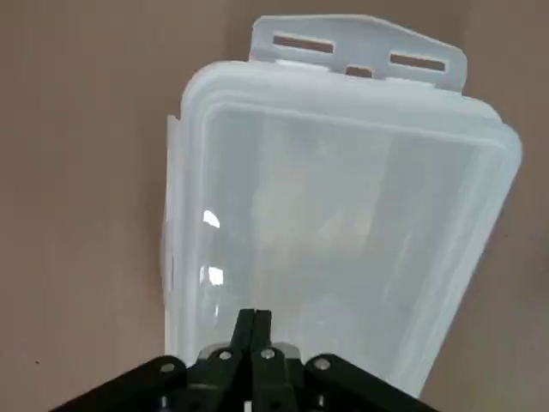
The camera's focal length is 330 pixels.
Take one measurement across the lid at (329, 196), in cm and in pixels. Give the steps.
Actual size ≈ 16.5 cm
Opposite edges: (168, 174), (494, 220)
Apparent size = sqrt((494 - 168)^2 + (220 - 174)^2) = 329 px
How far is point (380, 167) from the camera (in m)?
0.235
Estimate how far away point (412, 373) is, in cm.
22.4
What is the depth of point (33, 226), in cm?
29.1
